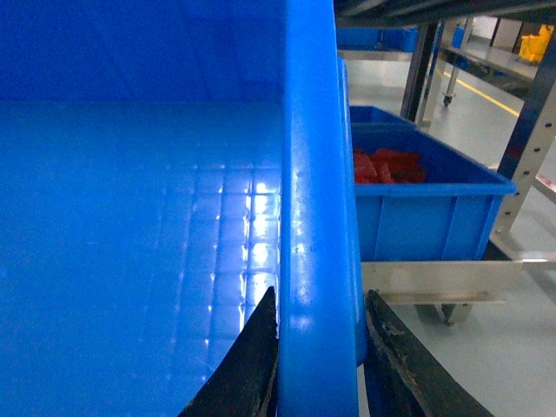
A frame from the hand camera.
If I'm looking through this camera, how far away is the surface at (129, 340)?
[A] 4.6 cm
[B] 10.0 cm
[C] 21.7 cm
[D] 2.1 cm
C

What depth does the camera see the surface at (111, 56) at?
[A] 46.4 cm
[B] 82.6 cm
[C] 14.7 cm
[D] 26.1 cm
D

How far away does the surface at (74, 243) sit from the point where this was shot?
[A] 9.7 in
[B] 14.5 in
A

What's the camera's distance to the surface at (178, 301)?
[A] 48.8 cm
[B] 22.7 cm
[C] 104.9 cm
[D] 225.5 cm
B

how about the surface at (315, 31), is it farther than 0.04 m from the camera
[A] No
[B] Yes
B

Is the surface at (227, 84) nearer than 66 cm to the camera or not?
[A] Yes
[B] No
A

